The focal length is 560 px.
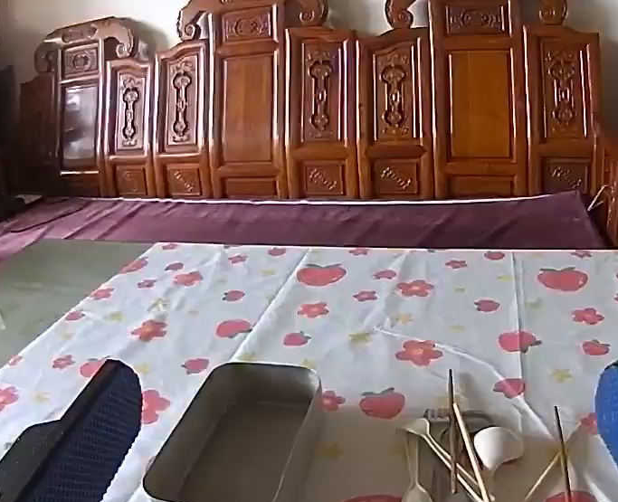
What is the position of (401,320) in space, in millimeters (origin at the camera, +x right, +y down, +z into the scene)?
(123, 95, 741)

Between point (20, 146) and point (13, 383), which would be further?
point (20, 146)

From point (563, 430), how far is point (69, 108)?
1.992 meters

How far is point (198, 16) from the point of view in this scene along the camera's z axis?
1687 millimetres

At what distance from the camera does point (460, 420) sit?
20.45 inches

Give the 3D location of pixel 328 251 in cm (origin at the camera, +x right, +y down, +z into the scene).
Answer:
(3.5, 0.0, 98.7)

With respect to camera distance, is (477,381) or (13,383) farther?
(13,383)

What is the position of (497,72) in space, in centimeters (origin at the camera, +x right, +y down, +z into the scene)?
(51.7, -49.3, 142.7)

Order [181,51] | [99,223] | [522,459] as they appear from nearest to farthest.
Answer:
[522,459]
[99,223]
[181,51]

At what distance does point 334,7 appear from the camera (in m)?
1.583

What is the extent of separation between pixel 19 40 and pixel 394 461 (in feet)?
7.435

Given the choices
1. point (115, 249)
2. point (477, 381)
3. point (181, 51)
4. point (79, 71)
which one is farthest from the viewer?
point (79, 71)

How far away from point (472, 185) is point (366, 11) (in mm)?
615

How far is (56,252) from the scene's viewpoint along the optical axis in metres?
1.118

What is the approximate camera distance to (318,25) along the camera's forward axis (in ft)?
5.158

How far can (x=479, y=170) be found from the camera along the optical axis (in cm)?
149.0

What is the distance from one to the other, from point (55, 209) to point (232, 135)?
69.5 centimetres

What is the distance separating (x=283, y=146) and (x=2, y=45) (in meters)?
1.444

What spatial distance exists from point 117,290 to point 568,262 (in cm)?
75.5

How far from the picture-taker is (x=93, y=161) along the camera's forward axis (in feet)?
6.332

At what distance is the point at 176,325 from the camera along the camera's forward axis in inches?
31.26

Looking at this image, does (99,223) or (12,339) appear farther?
(99,223)

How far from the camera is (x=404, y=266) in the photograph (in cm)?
90.0
